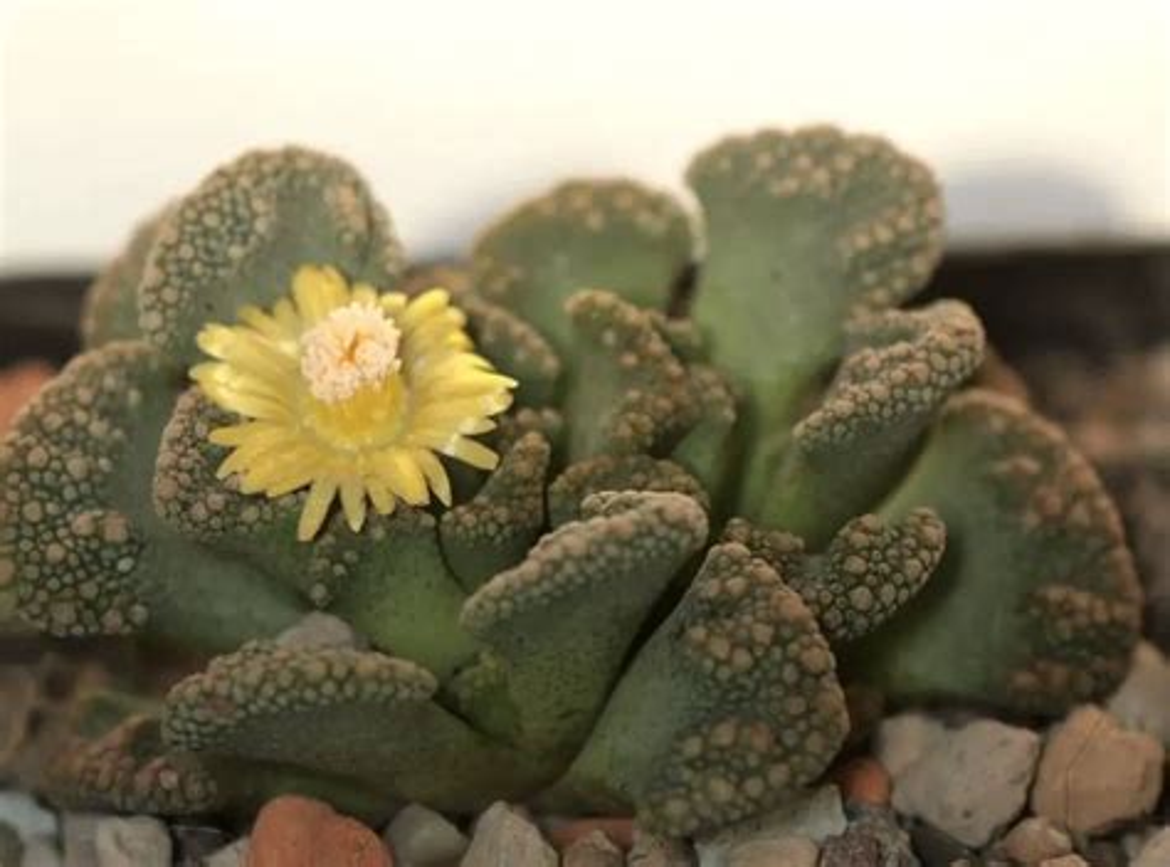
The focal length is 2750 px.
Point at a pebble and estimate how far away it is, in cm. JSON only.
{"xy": [971, 779], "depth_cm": 16.2}
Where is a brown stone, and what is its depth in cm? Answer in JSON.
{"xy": [1097, 774], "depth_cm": 16.3}
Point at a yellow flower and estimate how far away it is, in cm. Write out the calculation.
Pixel: (349, 396)
Endpoints: (201, 386), (507, 406)
Size in pixels = sqrt((507 - 201)**2 + (406 - 386)**2) = 307 px
Actual size ~ 1.8 cm
Distance from the camera = focal length * actual size / size in pixels = 2750 * 1.8 / 307 = 16.1 cm
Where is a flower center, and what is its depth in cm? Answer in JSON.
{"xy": [349, 351], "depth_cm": 15.8}
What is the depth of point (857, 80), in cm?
19.7
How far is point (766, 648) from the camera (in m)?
0.147
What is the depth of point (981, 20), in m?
0.193
